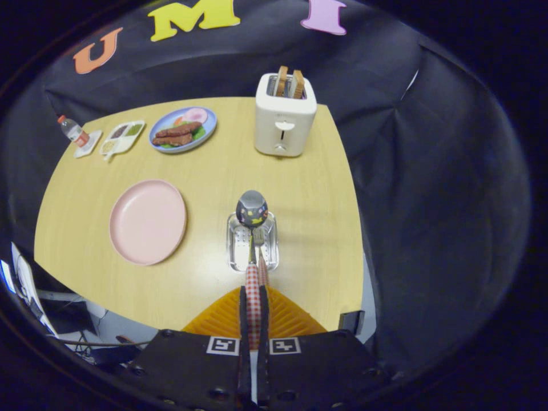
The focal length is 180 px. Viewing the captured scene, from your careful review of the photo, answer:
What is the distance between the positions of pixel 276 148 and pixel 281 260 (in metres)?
0.277

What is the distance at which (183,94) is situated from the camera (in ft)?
1.833

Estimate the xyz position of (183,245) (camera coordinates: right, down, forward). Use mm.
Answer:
(-181, 91, 331)

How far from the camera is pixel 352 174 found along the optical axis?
1.039 metres

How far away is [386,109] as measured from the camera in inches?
23.85

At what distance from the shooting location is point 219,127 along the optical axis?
475mm

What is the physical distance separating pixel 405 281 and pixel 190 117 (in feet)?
3.911

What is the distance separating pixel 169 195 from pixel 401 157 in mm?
891

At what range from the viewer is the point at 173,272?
0.303 meters

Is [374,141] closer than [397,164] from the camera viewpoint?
No

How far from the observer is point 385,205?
824 mm

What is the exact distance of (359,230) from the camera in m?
0.388

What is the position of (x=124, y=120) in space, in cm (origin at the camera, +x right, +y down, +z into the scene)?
(-57.7, -39.8, 45.9)

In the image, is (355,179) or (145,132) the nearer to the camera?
(145,132)

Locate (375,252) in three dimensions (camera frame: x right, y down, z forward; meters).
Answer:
(0.590, 0.300, 0.914)

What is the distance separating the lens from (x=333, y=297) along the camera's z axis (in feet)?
1.024

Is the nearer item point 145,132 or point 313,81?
point 145,132

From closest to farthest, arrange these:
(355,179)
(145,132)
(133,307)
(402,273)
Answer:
(133,307) < (145,132) < (402,273) < (355,179)

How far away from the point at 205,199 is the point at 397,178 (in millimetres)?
815

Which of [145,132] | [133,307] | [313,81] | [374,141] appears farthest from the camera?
[374,141]

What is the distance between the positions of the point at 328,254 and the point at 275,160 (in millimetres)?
279

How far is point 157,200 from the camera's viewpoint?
14.09 inches

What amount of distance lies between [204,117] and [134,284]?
0.544m
